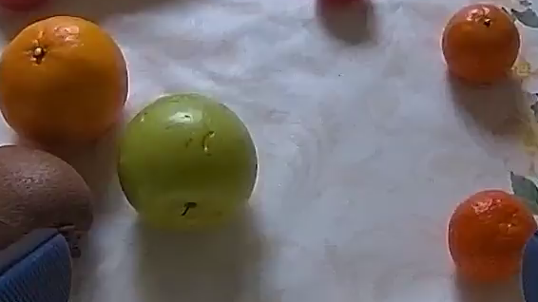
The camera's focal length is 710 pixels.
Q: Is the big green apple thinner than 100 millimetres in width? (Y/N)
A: Y.
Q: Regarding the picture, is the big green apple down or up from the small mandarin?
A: up
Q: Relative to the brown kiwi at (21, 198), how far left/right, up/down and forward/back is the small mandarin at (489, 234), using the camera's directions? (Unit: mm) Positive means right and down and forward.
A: [170, 14, 10]
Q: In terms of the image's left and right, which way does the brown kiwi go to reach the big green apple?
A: right
